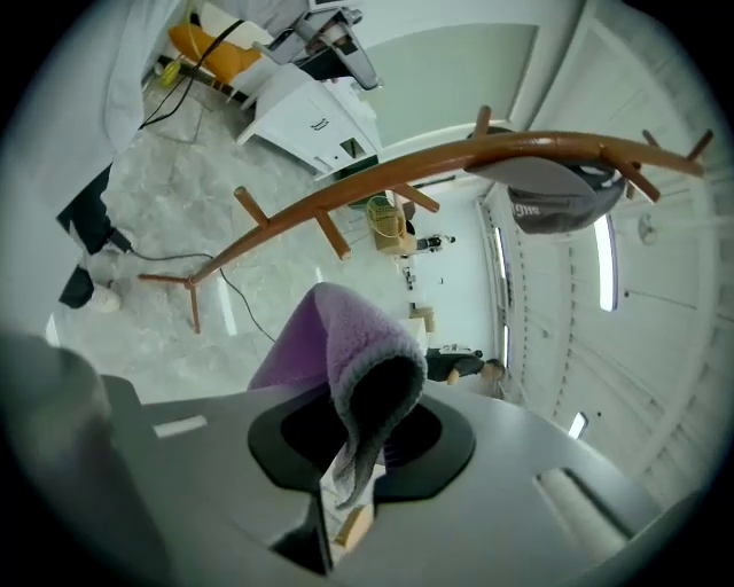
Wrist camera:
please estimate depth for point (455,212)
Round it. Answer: About 435 centimetres
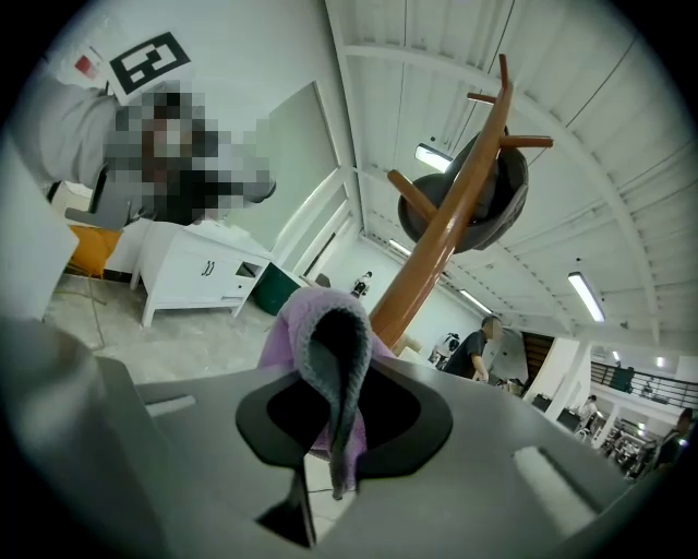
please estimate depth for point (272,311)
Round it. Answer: About 204 centimetres
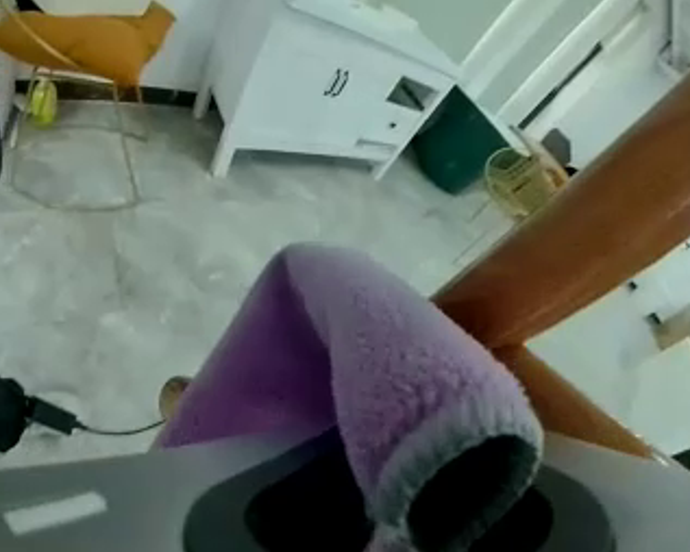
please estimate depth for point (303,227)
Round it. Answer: About 140 centimetres
